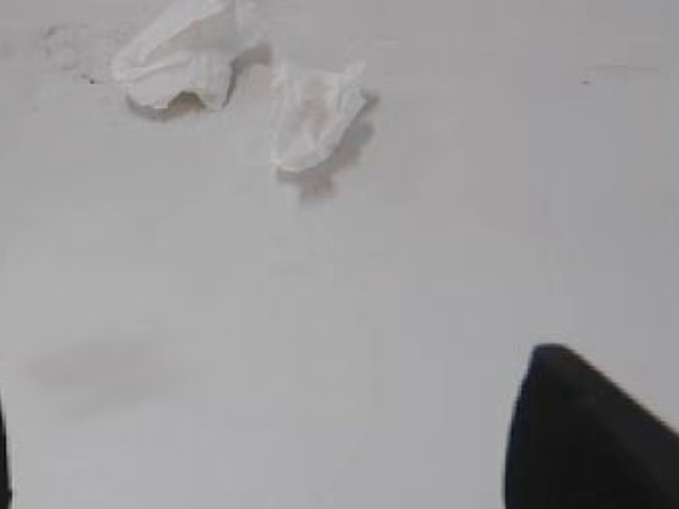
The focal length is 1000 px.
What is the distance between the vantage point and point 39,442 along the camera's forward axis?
0.35m

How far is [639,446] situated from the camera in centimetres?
9.7

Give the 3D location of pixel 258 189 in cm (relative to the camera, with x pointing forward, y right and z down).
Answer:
(42.0, -3.4, -2.8)

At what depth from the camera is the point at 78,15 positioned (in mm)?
488

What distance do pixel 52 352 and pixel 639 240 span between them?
0.23 metres

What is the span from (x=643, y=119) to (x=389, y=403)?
0.576 ft

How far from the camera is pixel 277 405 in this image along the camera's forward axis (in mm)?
359

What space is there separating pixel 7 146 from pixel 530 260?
0.758ft

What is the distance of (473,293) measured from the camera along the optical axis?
387 mm

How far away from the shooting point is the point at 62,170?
1.405 feet

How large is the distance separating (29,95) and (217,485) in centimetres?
21.6

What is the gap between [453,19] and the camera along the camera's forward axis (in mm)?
479

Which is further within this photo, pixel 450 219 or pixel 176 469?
pixel 450 219

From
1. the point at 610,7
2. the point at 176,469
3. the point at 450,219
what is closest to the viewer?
the point at 176,469

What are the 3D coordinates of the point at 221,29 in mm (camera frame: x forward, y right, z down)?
(448, -53, -102)

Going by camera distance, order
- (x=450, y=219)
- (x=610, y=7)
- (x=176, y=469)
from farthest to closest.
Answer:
1. (x=610, y=7)
2. (x=450, y=219)
3. (x=176, y=469)

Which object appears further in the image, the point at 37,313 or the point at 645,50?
the point at 645,50

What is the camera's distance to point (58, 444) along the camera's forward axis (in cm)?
35.1

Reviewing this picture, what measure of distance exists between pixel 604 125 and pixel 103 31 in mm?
238

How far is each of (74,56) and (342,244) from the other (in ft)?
0.56

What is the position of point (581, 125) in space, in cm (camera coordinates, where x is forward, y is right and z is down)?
(43.7, 10.3, -5.5)

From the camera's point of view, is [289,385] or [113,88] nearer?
[289,385]

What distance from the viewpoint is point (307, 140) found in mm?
414
